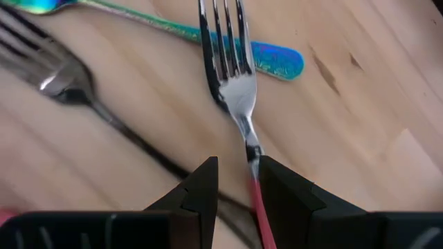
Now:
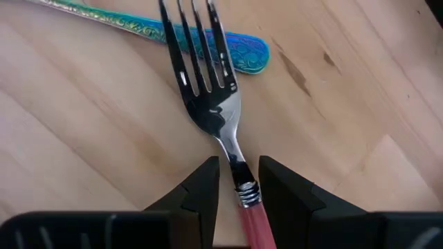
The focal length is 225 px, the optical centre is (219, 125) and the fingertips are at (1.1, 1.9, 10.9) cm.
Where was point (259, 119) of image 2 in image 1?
[294, 112]
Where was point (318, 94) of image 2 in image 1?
[345, 91]
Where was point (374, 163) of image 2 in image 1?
[394, 154]
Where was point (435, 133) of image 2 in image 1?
out of view
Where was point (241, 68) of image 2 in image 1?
[278, 75]
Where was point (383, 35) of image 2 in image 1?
[402, 41]
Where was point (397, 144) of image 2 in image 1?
[415, 138]
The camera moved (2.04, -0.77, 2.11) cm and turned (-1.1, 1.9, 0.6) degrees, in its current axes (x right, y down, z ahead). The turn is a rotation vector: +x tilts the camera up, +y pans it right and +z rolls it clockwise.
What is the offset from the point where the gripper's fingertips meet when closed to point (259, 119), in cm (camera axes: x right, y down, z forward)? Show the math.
Same point in image 1: (294, 112)
Lens distortion: small
Corrected for the turn = (294, 112) rotated by (1.1, -1.9, -0.6) degrees = (286, 107)
Shift in x = 286 − 259 = 27 px
Pixels from centre = 286 − 219 = 67 px
Depth = (focal length × move right − pixels from centre × move ahead) / shift = (225 × 2.04 − 67 × 2.11) / 27 = (459 − 141.37) / 27 = 317.63 / 27 = 11.8 cm
Right of the camera = (x − centre x) × depth / focal length = (259 − 219) × 11.8 / 225 = 2.1 cm
Down from the camera = (y − centre y) × depth / focal length = (119 − 125) × 11.8 / 225 = -0.3 cm
From the fingertips = (right, down, depth) − fingertips = (2.1, -0.3, 11.8) − (1.1, 1.9, 10.9) = (1.0, -2.2, 0.9) cm
Between the fingers? no
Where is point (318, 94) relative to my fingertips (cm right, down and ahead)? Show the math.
Same point in image 1: (345, 91)
Lens distortion: small, but the point shifts too little to triangulate reliably
Depth by eye ≈ 11.5 cm
Right of the camera = (x − centre x) × depth / focal length = (318 − 219) × 11.5 / 225 = 5.1 cm
Down from the camera = (y − centre y) × depth / focal length = (94 − 125) × 11.5 / 225 = -1.6 cm
From the fingertips = (right, down, depth) − fingertips = (5.1, -1.6, 11.5) − (1.1, 1.9, 10.9) = (4.0, -3.5, 0.6) cm
Between the fingers? no
